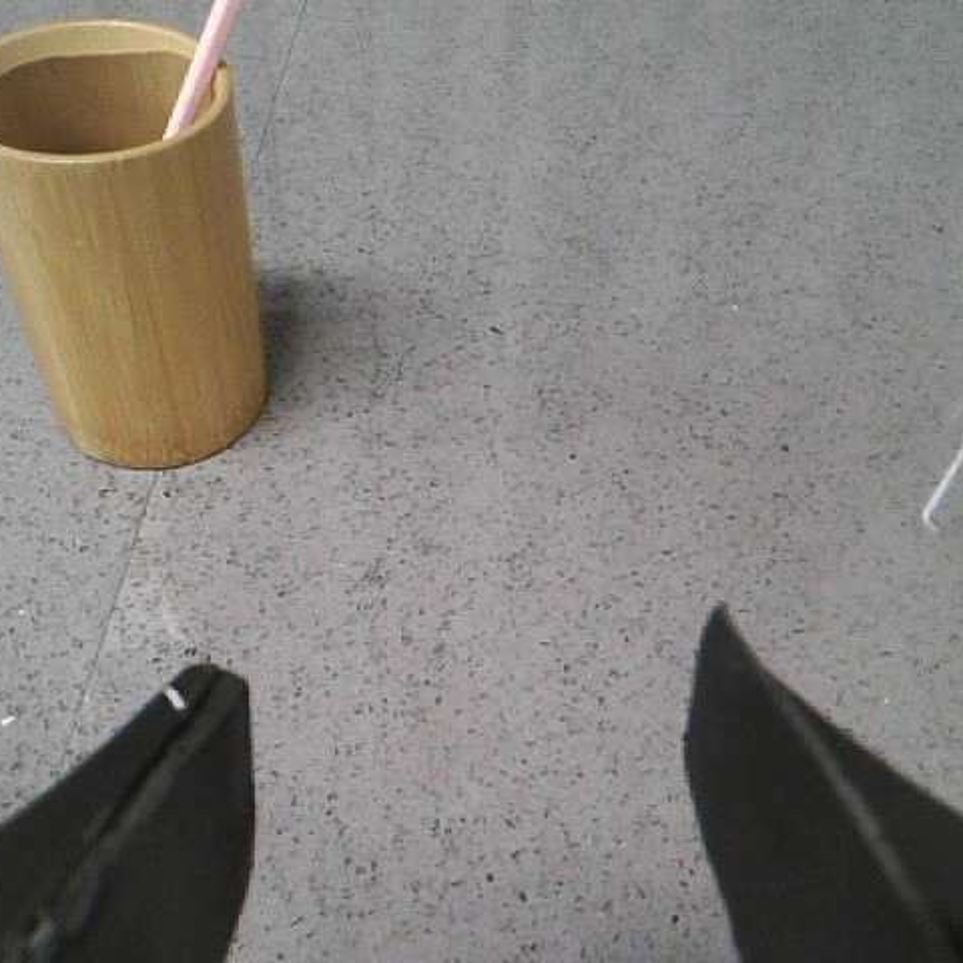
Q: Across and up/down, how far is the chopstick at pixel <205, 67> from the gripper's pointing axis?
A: Left: 7.7 cm, up: 7.6 cm
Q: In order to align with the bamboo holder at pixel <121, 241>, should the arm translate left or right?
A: Left
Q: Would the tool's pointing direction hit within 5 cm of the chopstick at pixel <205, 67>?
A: No
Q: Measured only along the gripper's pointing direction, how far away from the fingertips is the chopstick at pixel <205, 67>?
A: Approx. 22.3 cm
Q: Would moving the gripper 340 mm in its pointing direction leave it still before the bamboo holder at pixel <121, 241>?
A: No
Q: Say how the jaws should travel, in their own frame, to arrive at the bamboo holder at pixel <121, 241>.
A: Left: 9.8 cm, up: 2.9 cm, forward: 19.3 cm
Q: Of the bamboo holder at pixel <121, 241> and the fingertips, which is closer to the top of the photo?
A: The bamboo holder at pixel <121, 241>
